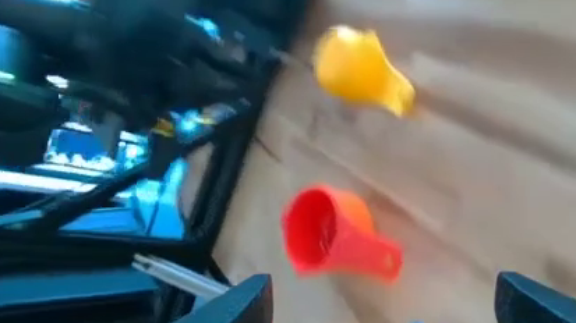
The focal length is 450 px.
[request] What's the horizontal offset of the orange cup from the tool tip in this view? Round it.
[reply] Left 2 cm.
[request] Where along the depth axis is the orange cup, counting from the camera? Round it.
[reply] About 39 cm.
